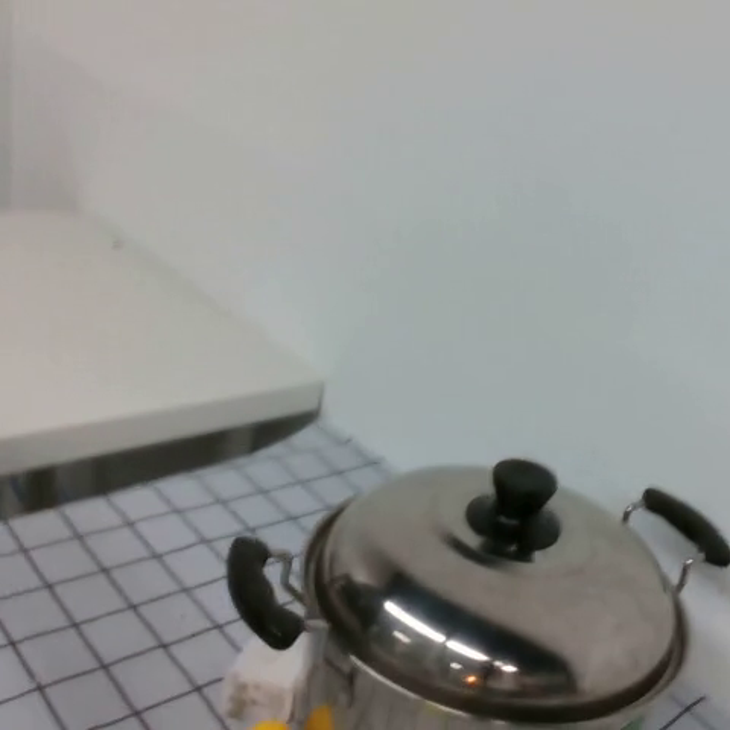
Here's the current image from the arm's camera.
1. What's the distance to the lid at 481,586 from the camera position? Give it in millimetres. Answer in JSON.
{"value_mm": 475}
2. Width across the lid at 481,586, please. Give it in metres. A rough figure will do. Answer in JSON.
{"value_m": 0.19}
